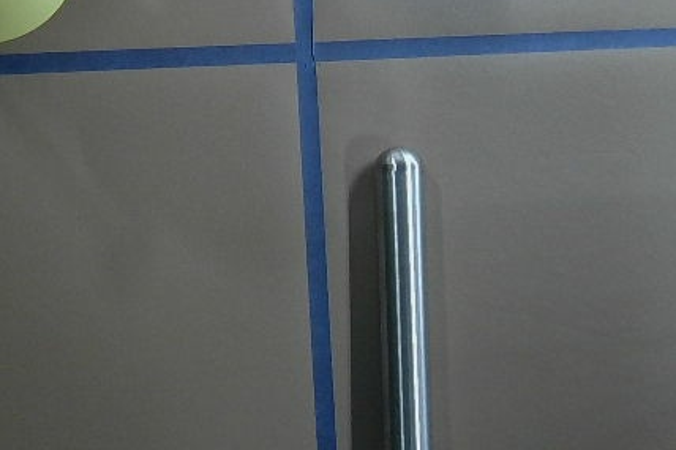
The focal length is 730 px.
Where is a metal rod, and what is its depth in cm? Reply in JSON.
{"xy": [401, 242], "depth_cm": 35.5}
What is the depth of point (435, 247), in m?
0.372
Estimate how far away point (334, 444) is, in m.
0.368
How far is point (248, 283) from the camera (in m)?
0.364
